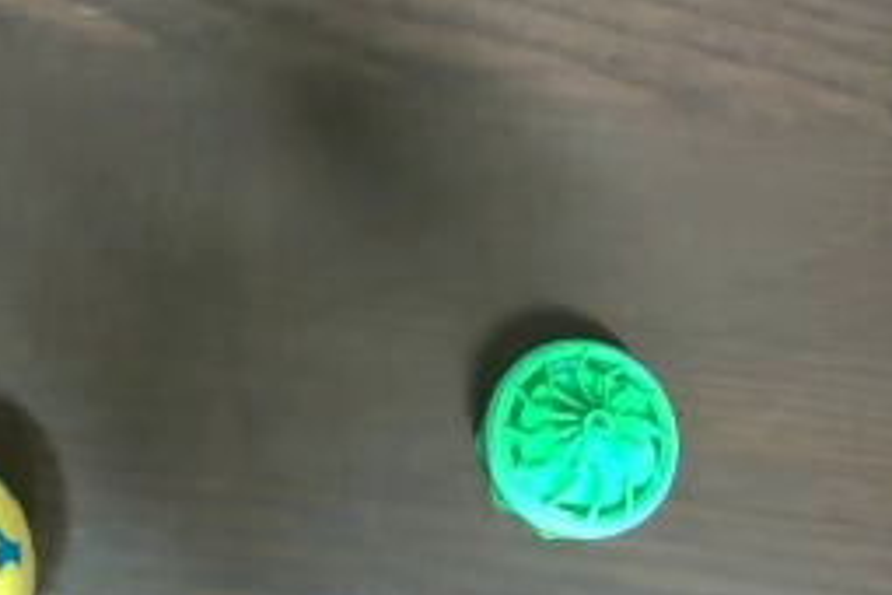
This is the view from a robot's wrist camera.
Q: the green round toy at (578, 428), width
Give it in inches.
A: 2.1 in
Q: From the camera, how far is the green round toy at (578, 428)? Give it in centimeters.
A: 29.7 cm
